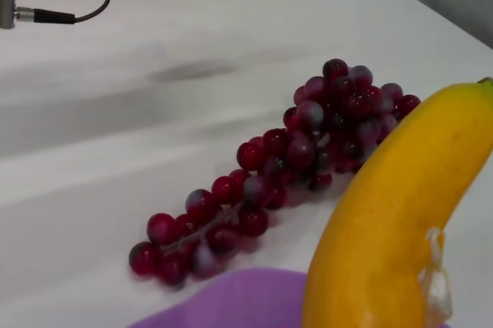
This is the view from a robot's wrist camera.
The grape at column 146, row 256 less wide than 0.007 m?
No
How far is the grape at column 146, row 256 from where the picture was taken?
Maybe 31.2 cm.
